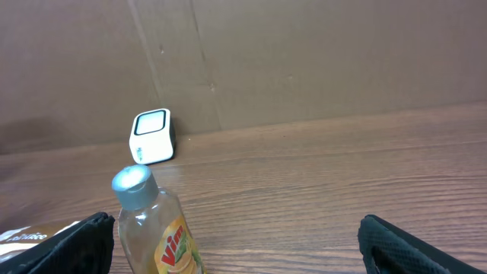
Could you check whether the gripper is right or left of the PanTree pouch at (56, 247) in this image?
(1) right
(2) left
(1)

Is the end effector's horizontal position to the left of the bottle?
(1) No
(2) Yes
(1)

is the PanTree pouch closer to the camera than the bottle or farther? select one please
(1) closer
(2) farther
(1)

